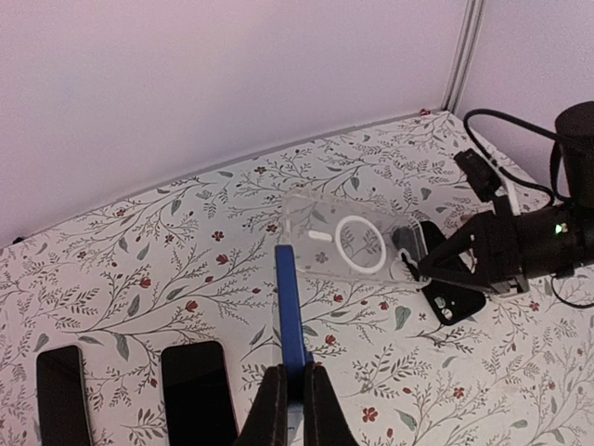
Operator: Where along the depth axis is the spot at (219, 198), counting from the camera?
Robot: 47.0 cm
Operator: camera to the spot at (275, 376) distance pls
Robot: 8.3 cm
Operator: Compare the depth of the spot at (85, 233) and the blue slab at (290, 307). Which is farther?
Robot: The spot at (85, 233)
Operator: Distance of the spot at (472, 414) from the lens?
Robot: 26.0 cm
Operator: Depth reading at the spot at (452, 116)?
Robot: 66.6 cm
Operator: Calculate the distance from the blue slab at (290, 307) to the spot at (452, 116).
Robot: 73.1 cm
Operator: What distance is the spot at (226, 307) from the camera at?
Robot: 35.4 cm
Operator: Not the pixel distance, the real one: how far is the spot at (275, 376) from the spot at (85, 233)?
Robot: 46.5 cm
